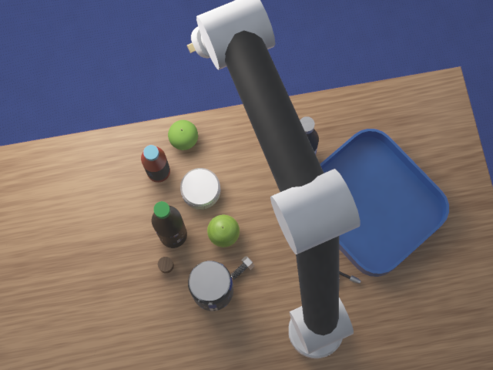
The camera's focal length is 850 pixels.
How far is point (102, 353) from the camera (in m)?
1.743
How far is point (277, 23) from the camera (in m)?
2.820
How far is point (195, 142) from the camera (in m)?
1.826
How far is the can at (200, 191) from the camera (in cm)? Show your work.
Physical span ≈ 8.8 cm
Opposite edges: (200, 168), (200, 209)
Span in pixels = 209 - 168 = 41 px
Depth = focal length * physical span / span in pixels = 850 * 8.8 / 41 = 182.4 cm
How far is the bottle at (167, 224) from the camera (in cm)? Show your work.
Physical span ≈ 5.7 cm
Opposite edges: (155, 231), (181, 218)
Span in pixels = sqrt((181 - 155)^2 + (231 - 218)^2) = 29 px
Depth = focal length * physical span / span in pixels = 850 * 5.7 / 29 = 167.1 cm
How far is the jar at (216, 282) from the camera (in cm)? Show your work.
Physical span ≈ 8.5 cm
Opposite edges: (191, 295), (231, 275)
Span in pixels = sqrt((231 - 191)^2 + (295 - 275)^2) = 45 px
Depth = focal length * physical span / span in pixels = 850 * 8.5 / 45 = 160.6 cm
